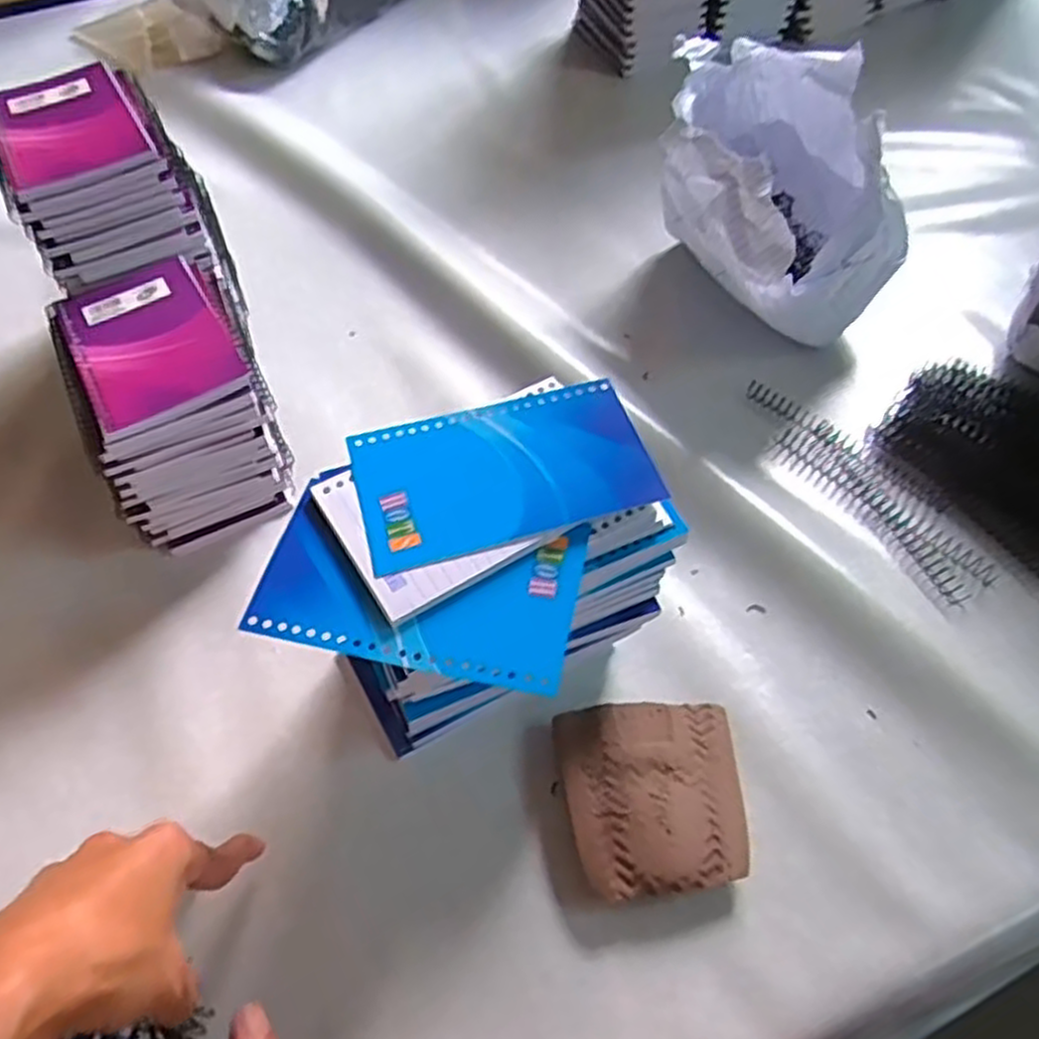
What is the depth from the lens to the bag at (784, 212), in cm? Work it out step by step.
Edges: (799, 50), (801, 344)
Real span across the view ≈ 21.3 cm
Span in pixels = √((801 - 799)² + (344 - 50)²) = 294 px
Focal length ≈ 790 px
Depth = focal length × real span / span in pixels = 790 × 21.3 / 294 = 57.2 cm
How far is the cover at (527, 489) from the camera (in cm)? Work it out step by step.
Edges: (360, 508), (642, 441)
Real span across the view ≈ 13.0 cm
Span in pixels = √((642 - 360)² + (508 - 441)²) = 290 px
Depth = focal length × real span / span in pixels = 790 × 13.0 / 290 = 35.4 cm
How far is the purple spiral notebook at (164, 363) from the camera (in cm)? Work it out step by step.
Edges: (79, 378), (223, 318)
Real span across the view ≈ 9.1 cm
Span in pixels = √((223 - 79)² + (378 - 318)²) = 156 px
Depth = focal length × real span / span in pixels = 790 × 9.1 / 156 = 46.1 cm
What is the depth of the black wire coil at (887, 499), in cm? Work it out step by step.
Edges: (747, 387), (983, 591)
Real span across the view ≈ 20.0 cm
Span in pixels = √((983 - 747)² + (591 - 387)²) = 312 px
Depth = focal length × real span / span in pixels = 790 × 20.0 / 312 = 50.6 cm
